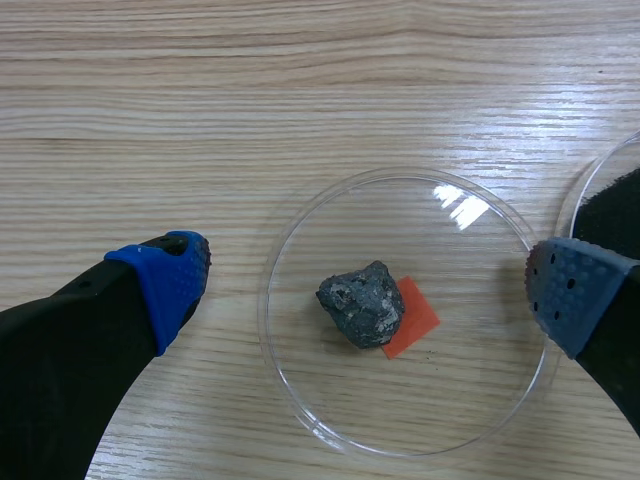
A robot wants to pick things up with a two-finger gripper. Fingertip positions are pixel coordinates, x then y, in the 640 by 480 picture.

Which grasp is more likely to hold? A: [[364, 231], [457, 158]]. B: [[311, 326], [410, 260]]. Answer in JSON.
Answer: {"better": "B", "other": "misses"}

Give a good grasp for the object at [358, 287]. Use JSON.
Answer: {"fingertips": [[290, 279], [435, 329]]}

